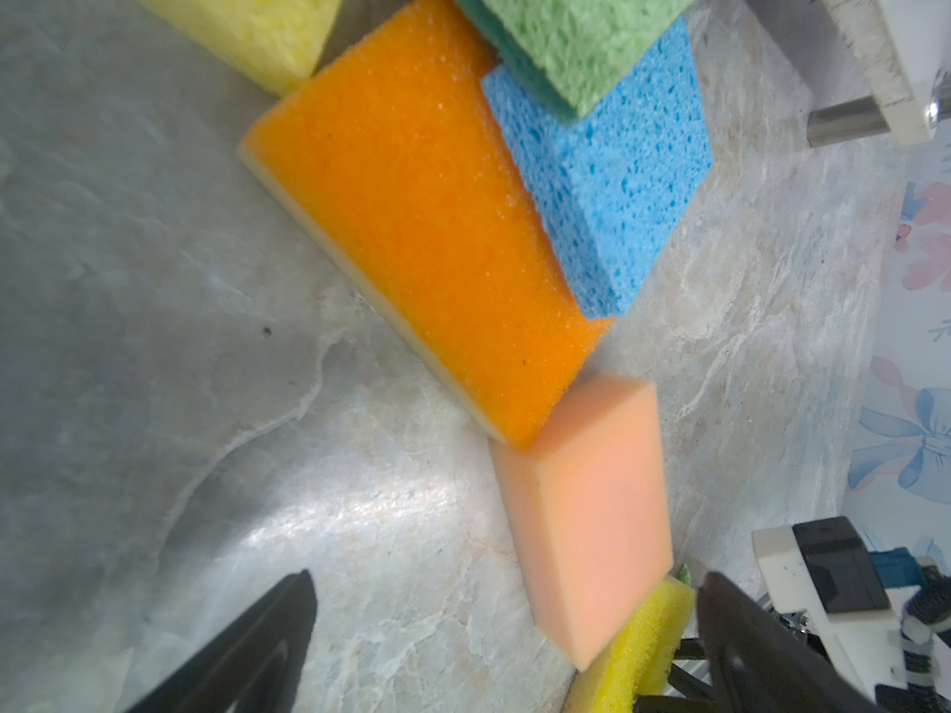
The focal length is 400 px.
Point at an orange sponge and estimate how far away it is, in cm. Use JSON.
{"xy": [380, 154], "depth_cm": 9.9}
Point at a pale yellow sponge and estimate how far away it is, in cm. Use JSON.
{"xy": [630, 669], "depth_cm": 21.8}
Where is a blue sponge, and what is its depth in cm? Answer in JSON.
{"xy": [614, 172], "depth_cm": 12.9}
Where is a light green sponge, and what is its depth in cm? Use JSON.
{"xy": [570, 46], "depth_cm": 8.6}
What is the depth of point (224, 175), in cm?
9.7
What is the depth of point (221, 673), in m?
0.065
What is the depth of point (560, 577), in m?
0.154
